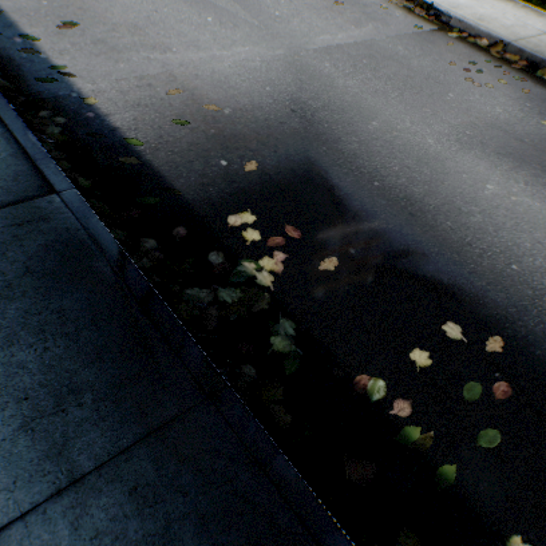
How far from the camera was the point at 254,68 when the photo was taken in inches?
212

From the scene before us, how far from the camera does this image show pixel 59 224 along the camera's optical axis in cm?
283

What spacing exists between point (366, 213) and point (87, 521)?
3.01m

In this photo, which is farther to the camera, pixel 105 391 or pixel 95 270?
pixel 95 270

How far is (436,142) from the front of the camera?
16.0ft

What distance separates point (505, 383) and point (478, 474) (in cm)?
71

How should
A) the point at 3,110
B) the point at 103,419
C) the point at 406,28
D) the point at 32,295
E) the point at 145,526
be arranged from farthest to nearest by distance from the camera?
the point at 406,28 > the point at 3,110 > the point at 32,295 > the point at 103,419 > the point at 145,526

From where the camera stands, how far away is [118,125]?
4.06m

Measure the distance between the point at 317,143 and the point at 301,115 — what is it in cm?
55

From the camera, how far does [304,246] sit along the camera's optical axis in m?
3.36

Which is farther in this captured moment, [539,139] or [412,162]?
[539,139]

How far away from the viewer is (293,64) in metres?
5.65

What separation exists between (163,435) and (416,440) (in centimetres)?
141

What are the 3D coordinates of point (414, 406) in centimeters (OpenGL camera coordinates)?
(86, -81, -257)

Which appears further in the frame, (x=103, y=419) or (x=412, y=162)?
(x=412, y=162)

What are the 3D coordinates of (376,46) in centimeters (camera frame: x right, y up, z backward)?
(159, 346, -665)

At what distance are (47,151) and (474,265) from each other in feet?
12.1

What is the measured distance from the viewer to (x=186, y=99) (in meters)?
4.58

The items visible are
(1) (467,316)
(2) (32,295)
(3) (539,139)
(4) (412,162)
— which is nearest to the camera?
(2) (32,295)

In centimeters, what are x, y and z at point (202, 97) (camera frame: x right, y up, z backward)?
(-75, 188, -468)

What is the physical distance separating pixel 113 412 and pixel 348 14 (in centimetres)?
772

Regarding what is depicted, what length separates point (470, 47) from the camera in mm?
7385

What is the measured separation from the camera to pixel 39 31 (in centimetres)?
507
